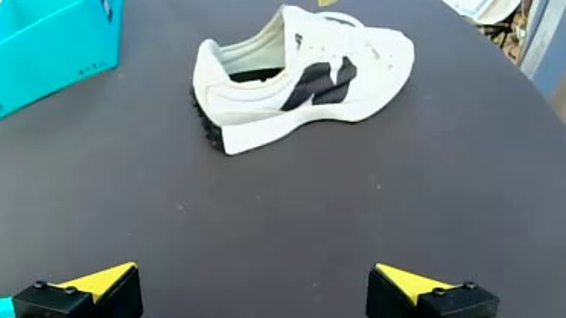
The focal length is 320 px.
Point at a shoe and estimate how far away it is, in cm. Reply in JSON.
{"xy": [312, 67], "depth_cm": 31.6}
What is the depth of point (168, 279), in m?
0.289
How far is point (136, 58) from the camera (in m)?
0.506
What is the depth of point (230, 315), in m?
0.264
